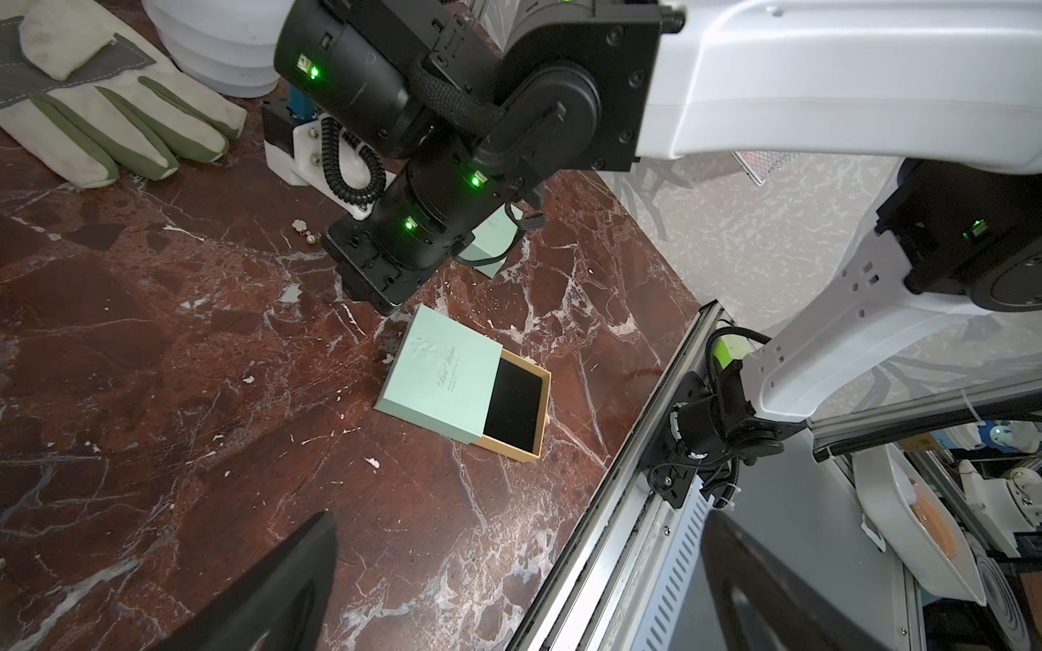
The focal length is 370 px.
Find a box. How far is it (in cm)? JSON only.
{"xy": [461, 387], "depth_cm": 33.4}
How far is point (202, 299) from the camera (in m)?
0.29
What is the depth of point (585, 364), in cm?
47.4
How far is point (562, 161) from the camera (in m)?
0.16
